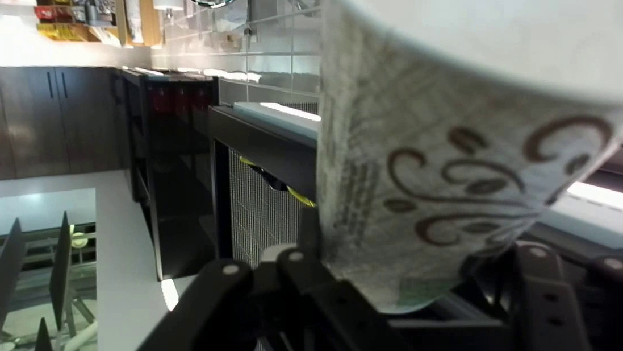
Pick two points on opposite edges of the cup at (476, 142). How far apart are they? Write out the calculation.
Actual span ≈ 6.5 cm
Edge pixels: (318, 142), (621, 142)
Apparent span = 621 − 318 = 303 px
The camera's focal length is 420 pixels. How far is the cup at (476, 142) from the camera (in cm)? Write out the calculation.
Depth = focal length × actual span ÷ apparent span = 420 × 6.5 ÷ 303 = 9.0 cm
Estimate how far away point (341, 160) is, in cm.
10.1
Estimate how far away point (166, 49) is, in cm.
245.4
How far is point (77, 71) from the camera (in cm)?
315.9
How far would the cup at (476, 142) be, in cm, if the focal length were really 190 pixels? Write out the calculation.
Depth = focal length × actual span ÷ apparent span = 190 × 6.5 ÷ 303 = 4.1 cm
